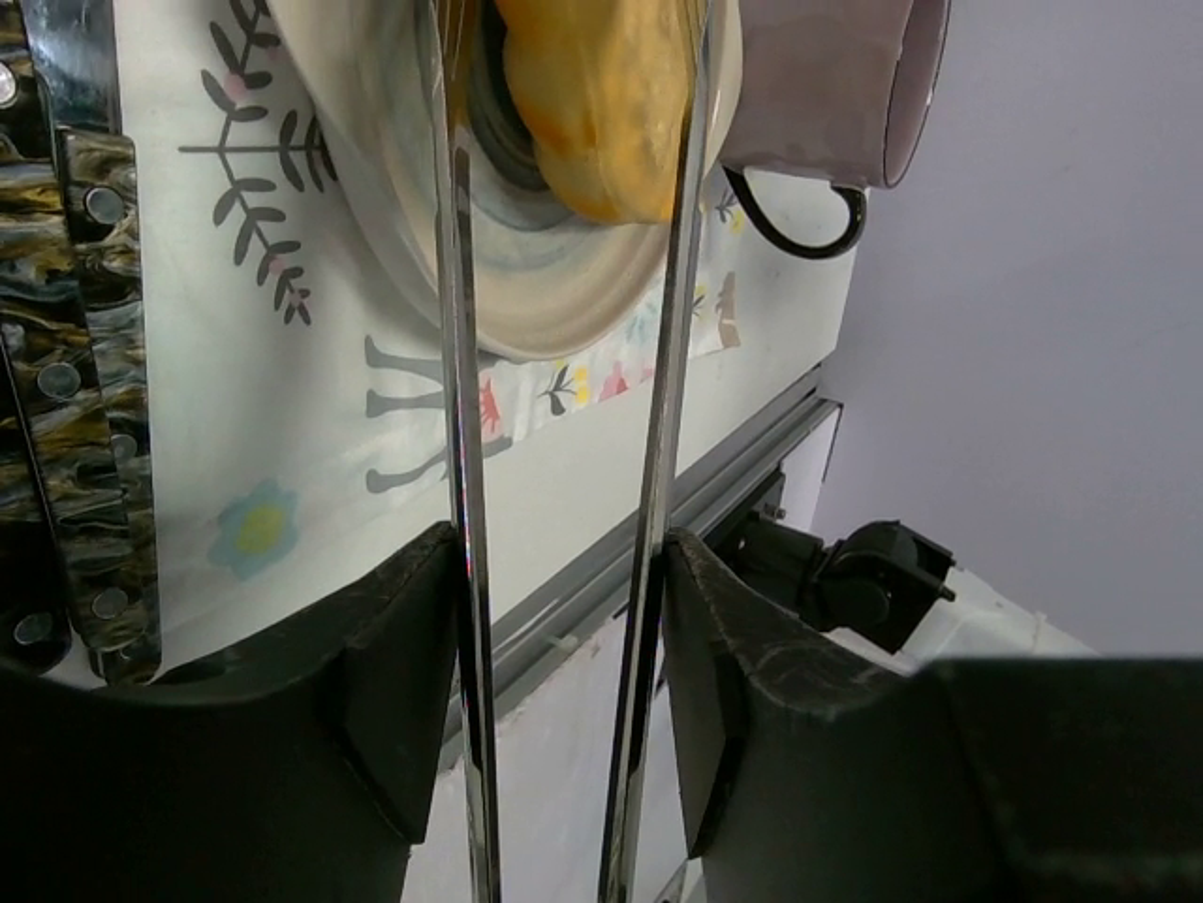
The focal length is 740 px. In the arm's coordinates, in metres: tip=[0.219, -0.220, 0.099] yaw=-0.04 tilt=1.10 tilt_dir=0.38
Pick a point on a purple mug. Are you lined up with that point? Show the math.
Purple mug: pixel (841, 74)
Where the gripper would land if it went straight down: (286, 447)
Gap right in the image ~ 0.218 m
Gap up in the image ~ 0.079 m
Image right, in the arm's axes = (cos(yaw), sin(yaw)) = (cos(-0.04), sin(-0.04)) = (0.999, -0.040)
Image up, in the arm's axes = (-sin(yaw), cos(yaw)) = (0.040, 0.999)
Move = gap right * image right + gap up * image up = 0.218 * (0.999, -0.040) + 0.079 * (0.040, 0.999) = (0.221, 0.070) m
New position = tip + move = (0.219, -0.220) + (0.221, 0.070) = (0.440, -0.150) m
Length of the move = sqrt(0.221**2 + 0.070**2) = 0.232 m
Lined up (within 0.02 m)? 0.232 >= 0.02, so no
